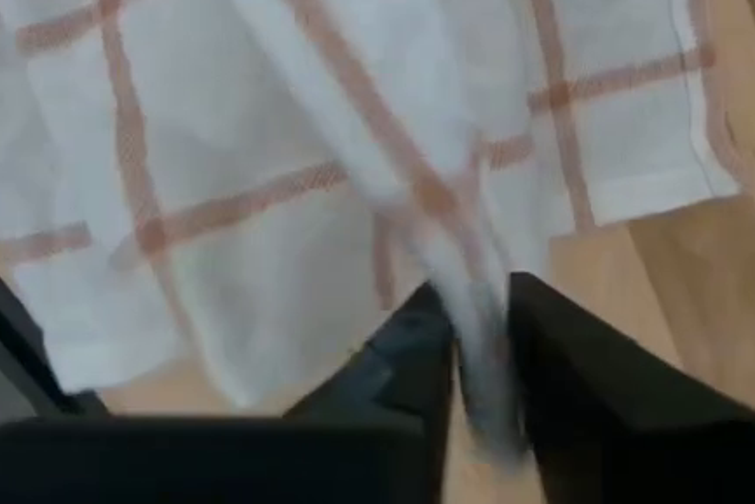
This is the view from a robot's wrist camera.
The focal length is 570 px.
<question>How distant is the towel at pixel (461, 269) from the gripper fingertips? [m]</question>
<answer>0.015</answer>
